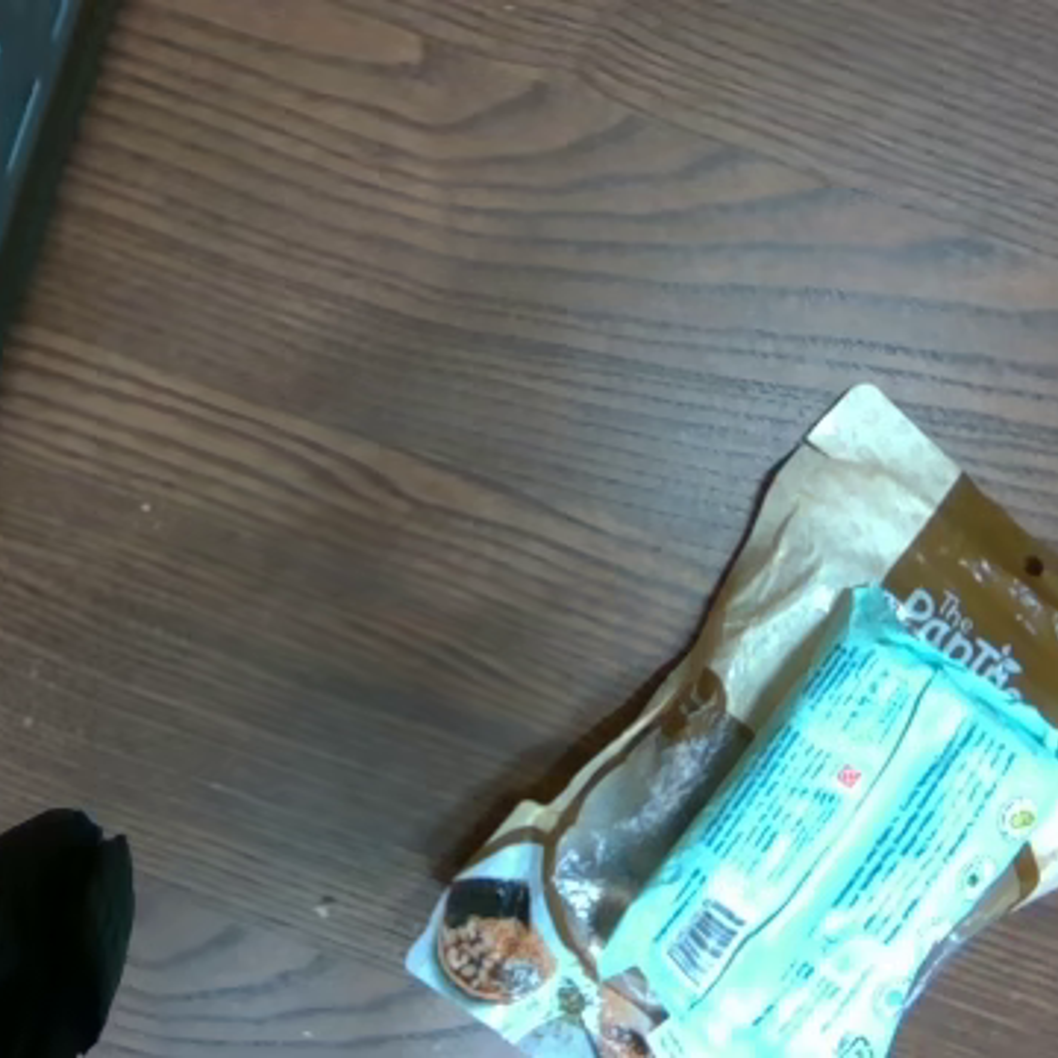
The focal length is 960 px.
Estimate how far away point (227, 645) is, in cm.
30.1
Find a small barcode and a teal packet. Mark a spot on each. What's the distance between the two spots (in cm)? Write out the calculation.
Small barcode: pixel (706, 938), depth ≈ 25.5 cm
Teal packet: pixel (877, 809), depth ≈ 25.2 cm
Offset in the image plane ≈ 5.7 cm
Depth offset = 25.5 - 25.2 = 0.3 cm
Straight-line distance = sqrt(offset in the image plane^2 + depth offset^2) = sqrt(5.7^2 + 0.3^2) = 5.7 cm
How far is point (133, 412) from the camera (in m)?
0.296
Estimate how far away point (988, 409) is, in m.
0.300
